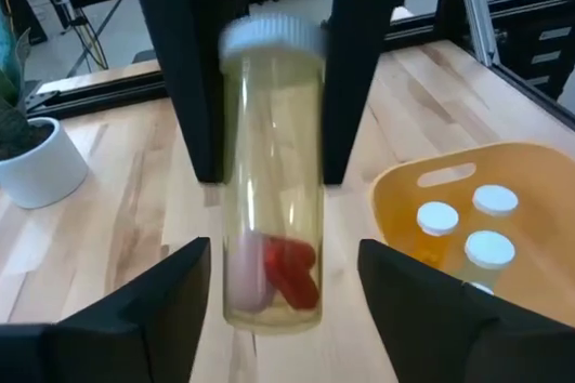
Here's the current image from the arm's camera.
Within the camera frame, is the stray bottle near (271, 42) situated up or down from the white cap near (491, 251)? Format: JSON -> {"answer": "up"}
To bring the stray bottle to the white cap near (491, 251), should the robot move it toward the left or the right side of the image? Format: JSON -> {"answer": "right"}
